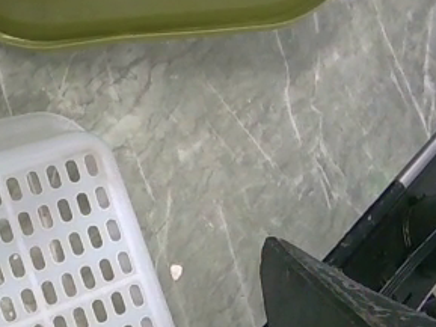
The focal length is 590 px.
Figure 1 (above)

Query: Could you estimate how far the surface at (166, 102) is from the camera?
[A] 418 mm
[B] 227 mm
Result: [A] 418 mm
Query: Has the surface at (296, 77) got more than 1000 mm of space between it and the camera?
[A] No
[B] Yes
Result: [A] No
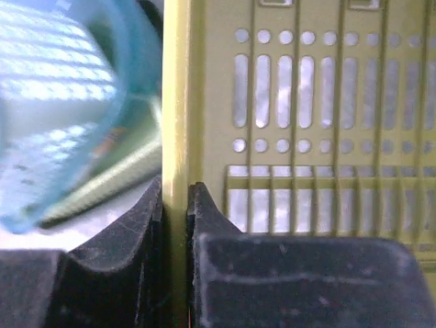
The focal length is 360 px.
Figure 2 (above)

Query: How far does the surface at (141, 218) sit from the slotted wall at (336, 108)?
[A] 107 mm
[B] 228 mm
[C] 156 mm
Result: [C] 156 mm
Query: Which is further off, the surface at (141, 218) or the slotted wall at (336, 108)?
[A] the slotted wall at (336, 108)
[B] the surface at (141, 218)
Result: [A] the slotted wall at (336, 108)
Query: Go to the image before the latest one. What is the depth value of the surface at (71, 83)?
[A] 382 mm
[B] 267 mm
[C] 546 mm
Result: [A] 382 mm
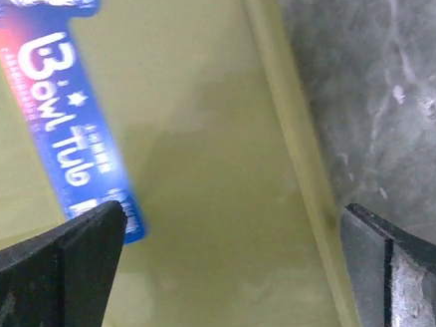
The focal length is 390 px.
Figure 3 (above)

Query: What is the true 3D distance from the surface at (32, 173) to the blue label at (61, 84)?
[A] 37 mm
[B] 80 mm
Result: [A] 37 mm
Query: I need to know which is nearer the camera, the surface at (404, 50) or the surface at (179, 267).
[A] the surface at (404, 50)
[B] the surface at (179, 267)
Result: [B] the surface at (179, 267)
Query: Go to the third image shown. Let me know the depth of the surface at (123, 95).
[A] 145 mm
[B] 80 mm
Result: [A] 145 mm
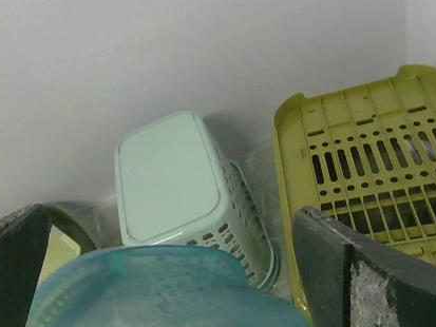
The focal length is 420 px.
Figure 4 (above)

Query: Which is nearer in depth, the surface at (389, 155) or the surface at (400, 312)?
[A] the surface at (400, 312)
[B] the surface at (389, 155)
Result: [A] the surface at (400, 312)
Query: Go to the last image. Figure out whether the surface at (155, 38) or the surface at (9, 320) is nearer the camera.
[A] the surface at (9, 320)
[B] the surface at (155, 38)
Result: [A] the surface at (9, 320)
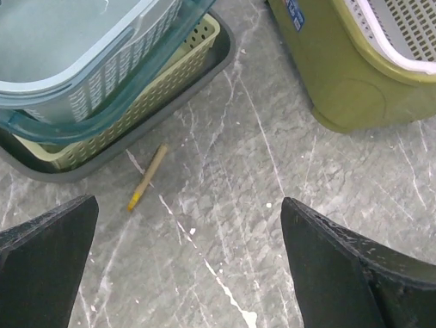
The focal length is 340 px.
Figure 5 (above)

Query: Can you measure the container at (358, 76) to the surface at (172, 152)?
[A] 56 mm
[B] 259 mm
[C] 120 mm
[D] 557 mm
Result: [B] 259 mm
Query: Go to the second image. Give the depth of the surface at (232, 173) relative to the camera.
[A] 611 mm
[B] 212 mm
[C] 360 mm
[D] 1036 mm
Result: [B] 212 mm
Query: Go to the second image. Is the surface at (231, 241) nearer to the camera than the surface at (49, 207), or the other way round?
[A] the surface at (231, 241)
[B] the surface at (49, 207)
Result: [A] the surface at (231, 241)
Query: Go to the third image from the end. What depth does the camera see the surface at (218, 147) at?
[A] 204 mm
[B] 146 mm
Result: [B] 146 mm
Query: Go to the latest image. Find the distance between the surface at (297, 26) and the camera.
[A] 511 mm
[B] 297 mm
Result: [A] 511 mm
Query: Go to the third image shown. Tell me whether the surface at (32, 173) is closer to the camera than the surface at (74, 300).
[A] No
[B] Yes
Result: [A] No
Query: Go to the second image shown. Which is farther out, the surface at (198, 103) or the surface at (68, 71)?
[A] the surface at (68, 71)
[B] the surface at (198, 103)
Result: [A] the surface at (68, 71)
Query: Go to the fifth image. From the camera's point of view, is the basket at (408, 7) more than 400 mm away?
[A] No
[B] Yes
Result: [B] Yes
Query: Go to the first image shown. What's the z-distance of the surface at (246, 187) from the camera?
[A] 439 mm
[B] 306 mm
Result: [A] 439 mm
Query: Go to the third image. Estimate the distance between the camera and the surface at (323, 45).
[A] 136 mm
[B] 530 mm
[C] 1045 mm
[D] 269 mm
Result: [D] 269 mm
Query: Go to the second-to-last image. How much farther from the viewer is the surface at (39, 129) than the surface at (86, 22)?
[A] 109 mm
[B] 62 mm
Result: [A] 109 mm
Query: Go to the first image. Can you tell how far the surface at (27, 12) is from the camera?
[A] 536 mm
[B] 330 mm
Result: [B] 330 mm
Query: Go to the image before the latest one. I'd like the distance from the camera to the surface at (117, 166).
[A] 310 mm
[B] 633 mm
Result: [B] 633 mm
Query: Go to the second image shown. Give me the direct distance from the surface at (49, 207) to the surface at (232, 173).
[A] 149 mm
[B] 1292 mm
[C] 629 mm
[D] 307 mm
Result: [D] 307 mm
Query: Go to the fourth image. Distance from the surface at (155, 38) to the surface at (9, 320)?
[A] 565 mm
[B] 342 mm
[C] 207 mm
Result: [A] 565 mm
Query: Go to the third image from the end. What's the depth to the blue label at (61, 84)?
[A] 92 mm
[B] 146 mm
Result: [B] 146 mm
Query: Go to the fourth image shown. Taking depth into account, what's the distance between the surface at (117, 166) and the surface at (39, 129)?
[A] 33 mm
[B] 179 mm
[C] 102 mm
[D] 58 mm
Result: [B] 179 mm
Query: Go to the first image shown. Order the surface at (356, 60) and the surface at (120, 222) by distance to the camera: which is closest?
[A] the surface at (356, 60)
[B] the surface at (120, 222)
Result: [B] the surface at (120, 222)
